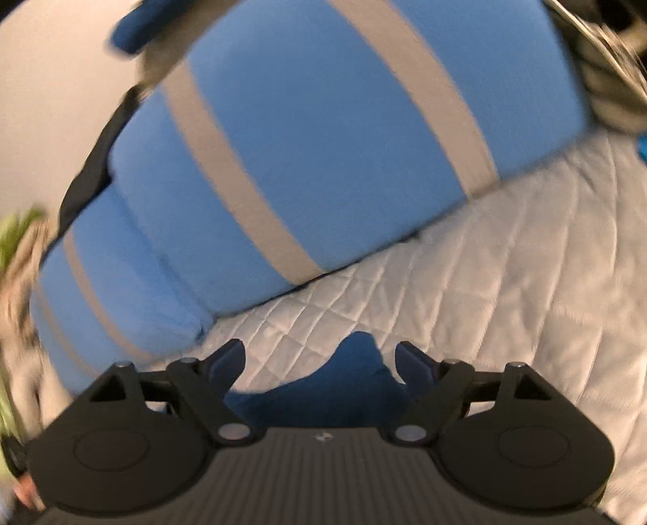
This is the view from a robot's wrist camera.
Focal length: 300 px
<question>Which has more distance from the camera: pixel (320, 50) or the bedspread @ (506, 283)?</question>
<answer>pixel (320, 50)</answer>
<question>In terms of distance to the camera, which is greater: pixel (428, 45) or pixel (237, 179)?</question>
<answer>pixel (237, 179)</answer>
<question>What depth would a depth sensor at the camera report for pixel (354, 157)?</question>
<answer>258 mm</answer>
